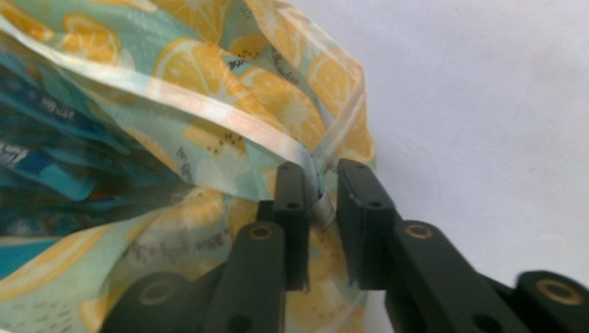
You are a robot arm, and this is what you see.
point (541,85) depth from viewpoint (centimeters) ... 17.3
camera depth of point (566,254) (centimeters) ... 15.8
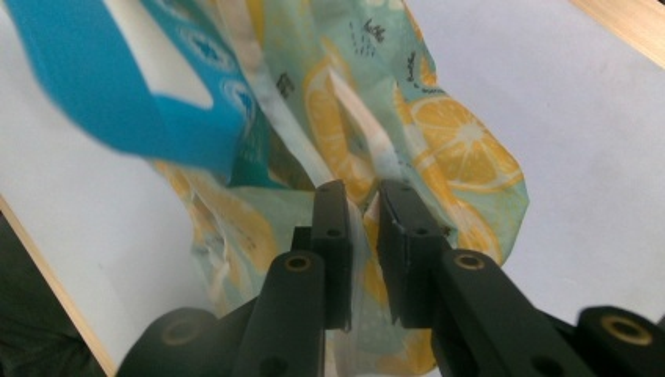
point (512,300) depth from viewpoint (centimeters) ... 5.5
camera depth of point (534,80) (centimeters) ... 29.1
